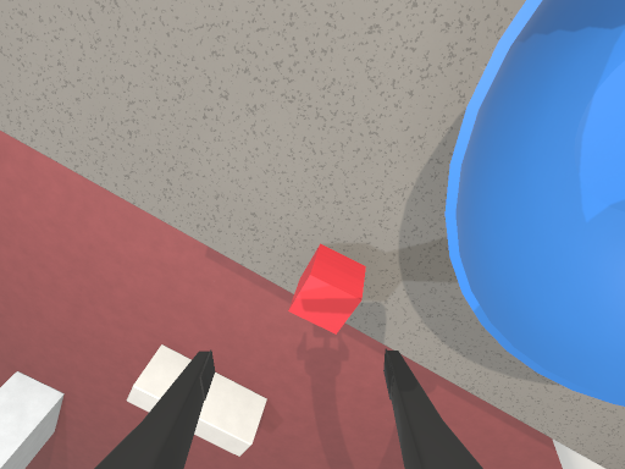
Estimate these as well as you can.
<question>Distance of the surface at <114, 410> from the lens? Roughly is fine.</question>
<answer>Approximately 1.87 metres.</answer>
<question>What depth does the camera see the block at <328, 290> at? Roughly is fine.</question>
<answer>Approximately 0.18 metres.</answer>
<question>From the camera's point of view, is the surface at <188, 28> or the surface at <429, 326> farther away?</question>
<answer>The surface at <429, 326>.</answer>
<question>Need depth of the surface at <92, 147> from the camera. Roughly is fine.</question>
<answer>Approximately 0.19 metres.</answer>
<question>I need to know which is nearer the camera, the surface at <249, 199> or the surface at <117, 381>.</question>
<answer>The surface at <249, 199>.</answer>
